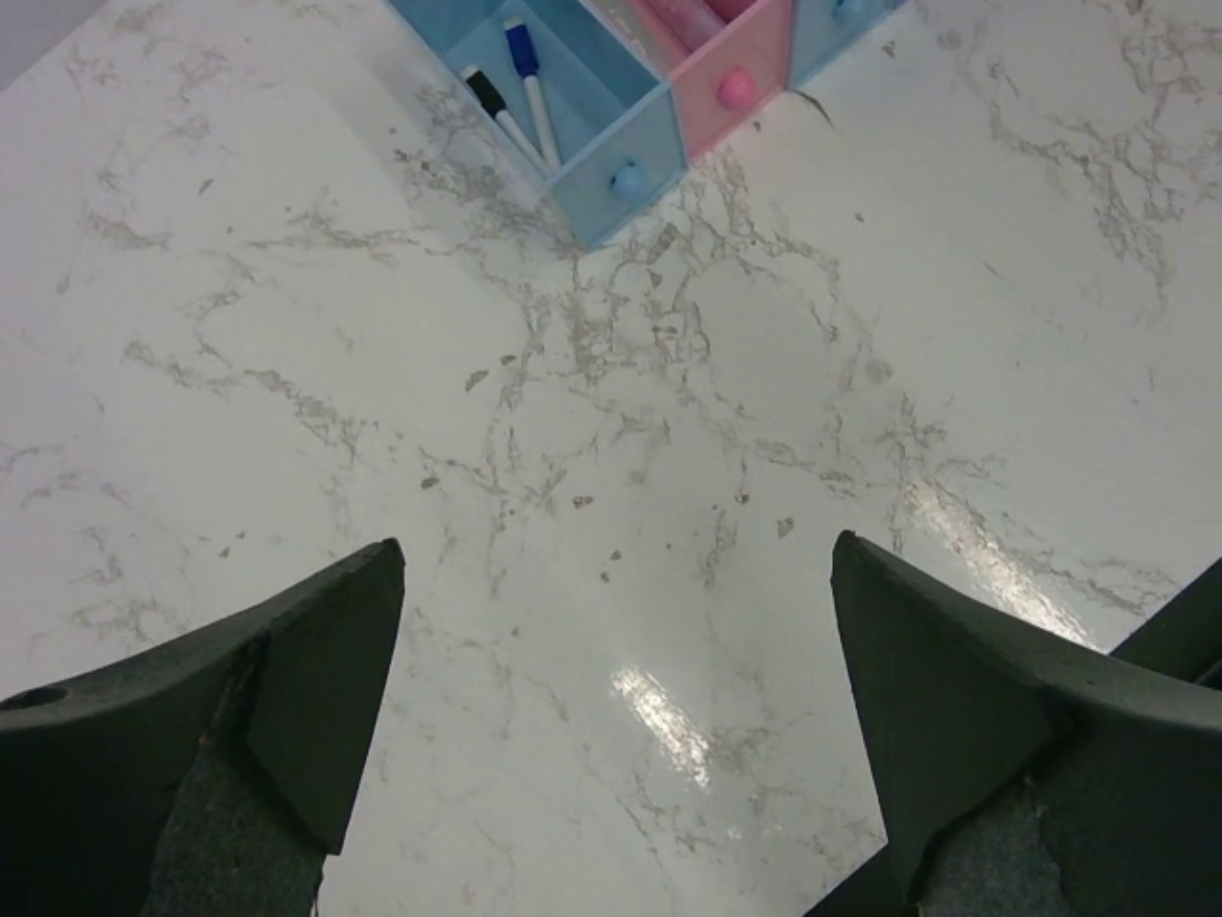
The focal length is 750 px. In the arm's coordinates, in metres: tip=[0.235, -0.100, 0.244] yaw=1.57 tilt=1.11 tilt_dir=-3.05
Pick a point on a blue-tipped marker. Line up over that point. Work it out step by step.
Blue-tipped marker: at (524, 56)
Going straight down, the gripper lands at: (701, 602)
Offset right in the image: about -0.091 m
Offset up in the image: about 0.309 m
Image right, in the arm's axes = (cos(yaw), sin(yaw)) = (cos(1.57), sin(1.57)) = (0.001, 1.000)
Image up, in the arm's axes = (-sin(yaw), cos(yaw)) = (-1.000, 0.001)
Move = offset right * image right + offset up * image up = -0.091 * (0.001, 1.000) + 0.309 * (-1.000, 0.001) = (-0.309, -0.091) m
Target = tip + move = (0.235, -0.100) + (-0.309, -0.091) = (-0.074, -0.191) m
Length of the move = sqrt((-0.309)^2 + (-0.091)^2) = 0.322 m
Lined up before moving (within 0.02 m)? 0.322 >= 0.02, so no
